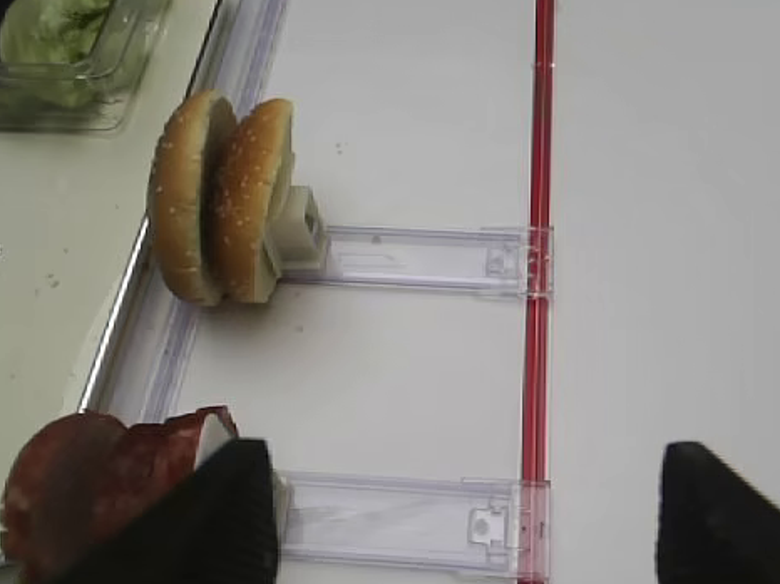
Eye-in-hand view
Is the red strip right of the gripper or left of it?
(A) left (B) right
(B)
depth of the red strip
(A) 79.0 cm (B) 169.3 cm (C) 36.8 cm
(C)
